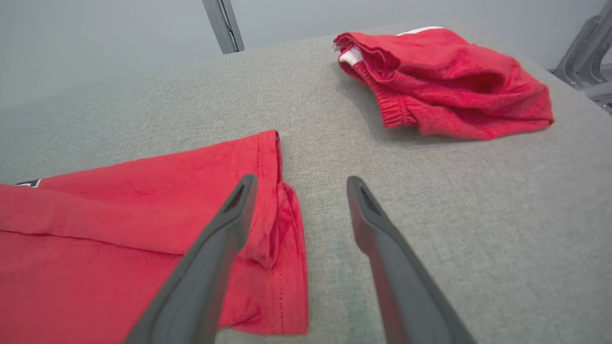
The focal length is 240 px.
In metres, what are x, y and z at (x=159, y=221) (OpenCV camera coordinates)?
(-0.096, 0.035, 0.152)

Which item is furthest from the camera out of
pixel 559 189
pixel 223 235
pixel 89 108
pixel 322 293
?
pixel 89 108

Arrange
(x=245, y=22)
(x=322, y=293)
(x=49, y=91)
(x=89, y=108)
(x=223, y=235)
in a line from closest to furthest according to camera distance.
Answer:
(x=223, y=235)
(x=322, y=293)
(x=89, y=108)
(x=245, y=22)
(x=49, y=91)

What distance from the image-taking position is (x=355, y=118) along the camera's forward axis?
213 mm

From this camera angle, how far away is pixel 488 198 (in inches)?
6.05

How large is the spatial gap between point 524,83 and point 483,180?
81mm

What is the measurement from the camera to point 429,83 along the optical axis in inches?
6.59

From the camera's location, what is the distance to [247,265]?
136 millimetres

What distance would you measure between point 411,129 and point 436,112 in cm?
3.0

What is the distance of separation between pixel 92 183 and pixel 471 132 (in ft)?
0.99

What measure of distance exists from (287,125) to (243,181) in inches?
5.10

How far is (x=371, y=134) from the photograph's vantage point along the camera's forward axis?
0.648 feet

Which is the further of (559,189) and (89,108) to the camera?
(89,108)

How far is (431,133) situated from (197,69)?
12.37 inches

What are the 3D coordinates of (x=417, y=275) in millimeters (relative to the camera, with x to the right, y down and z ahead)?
(30, 29, 63)

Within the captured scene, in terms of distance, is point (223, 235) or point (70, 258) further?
point (70, 258)

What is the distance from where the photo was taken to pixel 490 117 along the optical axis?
183mm

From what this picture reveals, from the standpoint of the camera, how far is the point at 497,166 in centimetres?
16.8

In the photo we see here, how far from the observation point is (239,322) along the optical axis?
0.13m

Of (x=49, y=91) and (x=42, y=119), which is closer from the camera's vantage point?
(x=42, y=119)

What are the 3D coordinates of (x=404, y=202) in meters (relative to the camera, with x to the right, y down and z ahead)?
(0.067, 0.023, 0.159)

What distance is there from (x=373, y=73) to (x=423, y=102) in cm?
4.4

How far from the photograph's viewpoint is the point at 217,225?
0.08m
